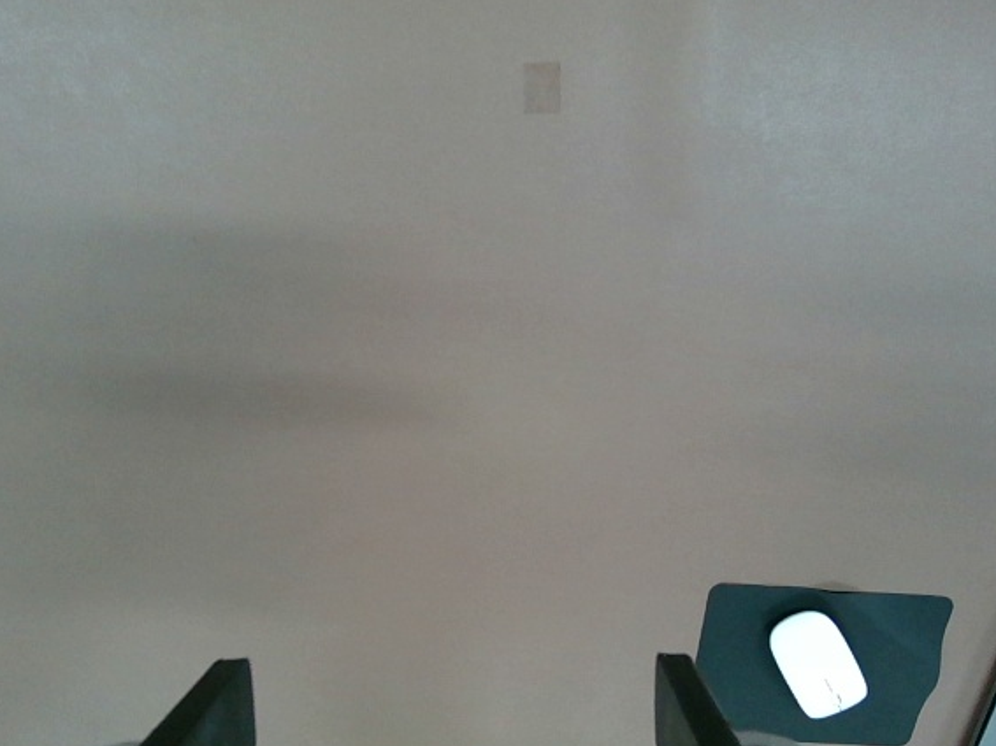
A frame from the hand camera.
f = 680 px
The estimated width of the white mouse seen at column 814, row 657 is 5.5 cm.
